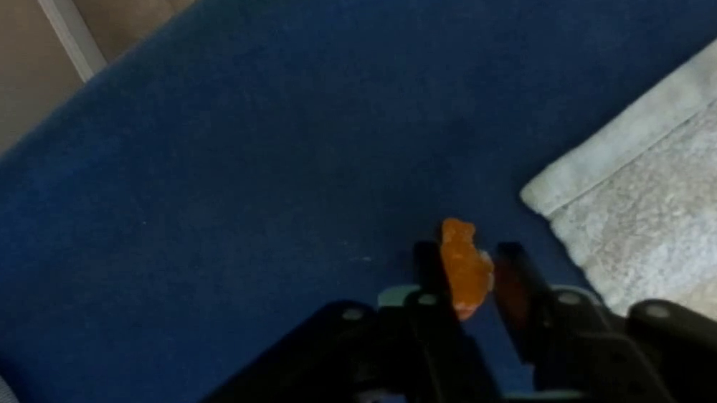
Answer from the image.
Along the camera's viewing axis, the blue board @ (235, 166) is 186 mm out.
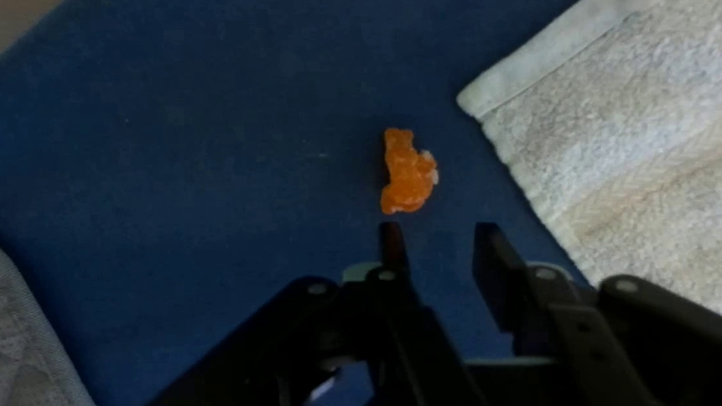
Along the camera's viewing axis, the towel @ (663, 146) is 180 mm out.
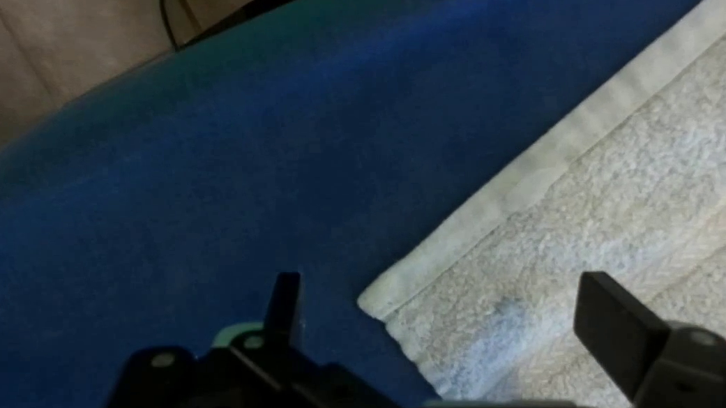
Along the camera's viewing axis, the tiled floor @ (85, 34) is 965 mm out.
